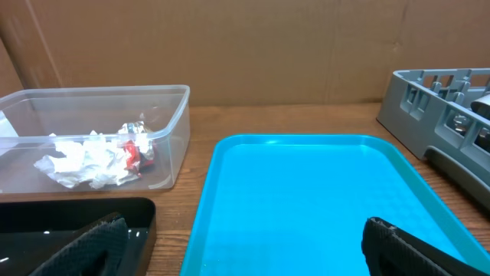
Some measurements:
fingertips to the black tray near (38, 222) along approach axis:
0.147 m
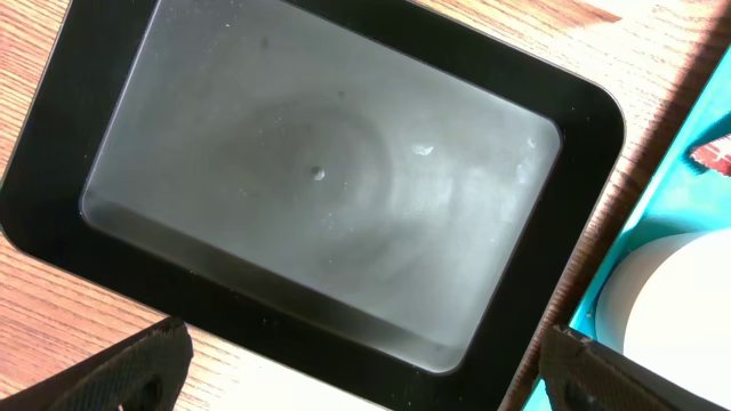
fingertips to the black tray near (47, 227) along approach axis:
0.105 m
